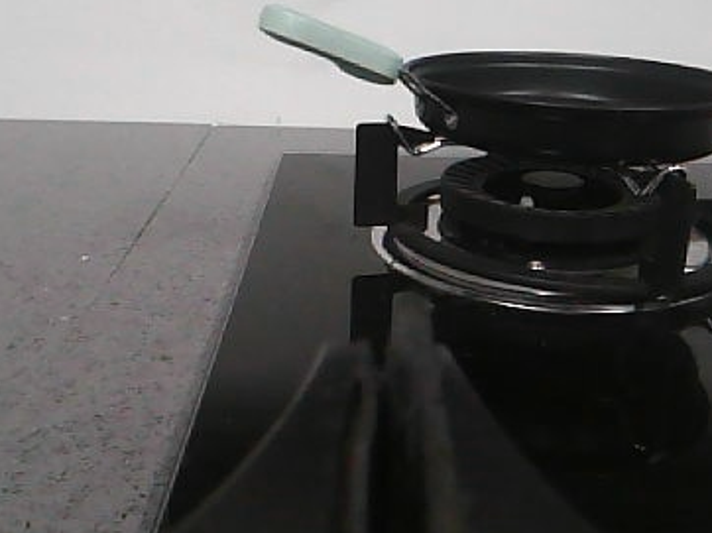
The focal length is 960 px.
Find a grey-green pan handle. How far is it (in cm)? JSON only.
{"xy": [374, 63], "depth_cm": 39.8}
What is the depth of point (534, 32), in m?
0.732
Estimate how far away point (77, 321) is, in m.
0.400
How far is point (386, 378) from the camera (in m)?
0.119
